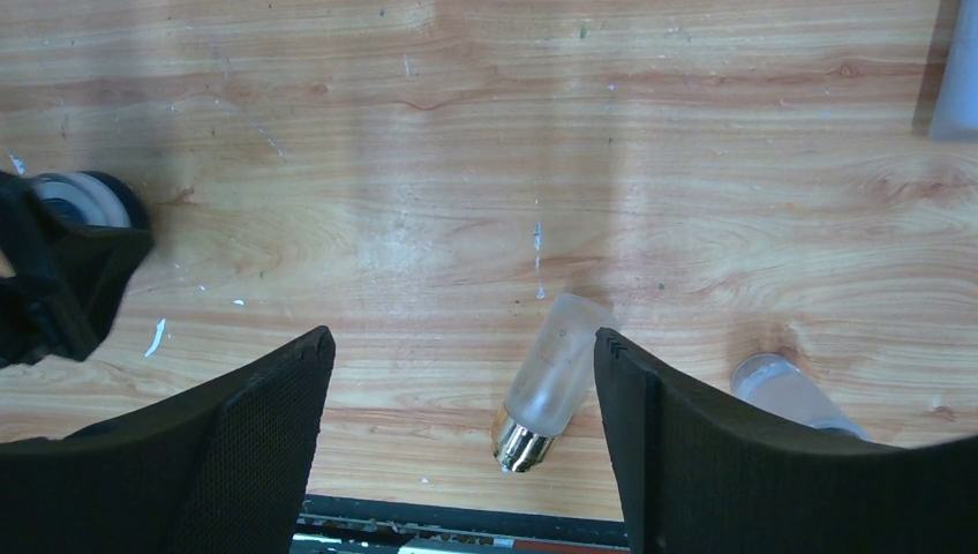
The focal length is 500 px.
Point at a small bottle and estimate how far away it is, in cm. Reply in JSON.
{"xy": [555, 377], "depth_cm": 25.0}
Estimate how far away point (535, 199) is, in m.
0.266
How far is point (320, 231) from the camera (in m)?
0.290
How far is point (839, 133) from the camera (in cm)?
23.5
